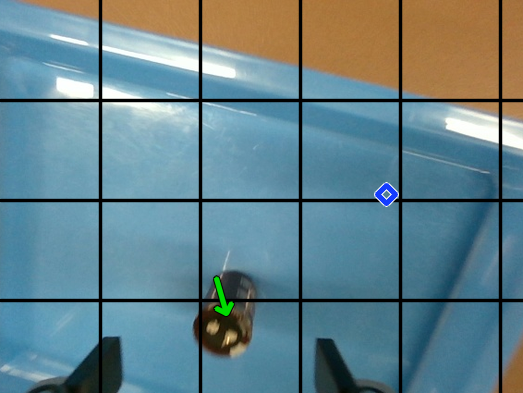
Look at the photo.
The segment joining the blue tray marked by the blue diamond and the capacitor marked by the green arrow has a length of eleven centimetres.
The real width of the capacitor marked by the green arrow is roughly three centimetres.
